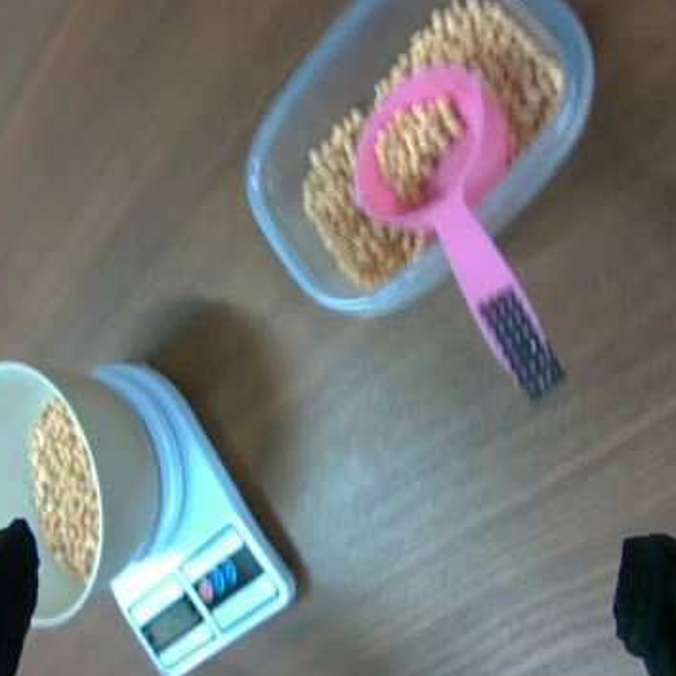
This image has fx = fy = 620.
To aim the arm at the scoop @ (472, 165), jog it five centimetres to the right and three centimetres up.
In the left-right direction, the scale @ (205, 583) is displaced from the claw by nine centimetres to the left.
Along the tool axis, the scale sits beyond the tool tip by twenty-four centimetres.
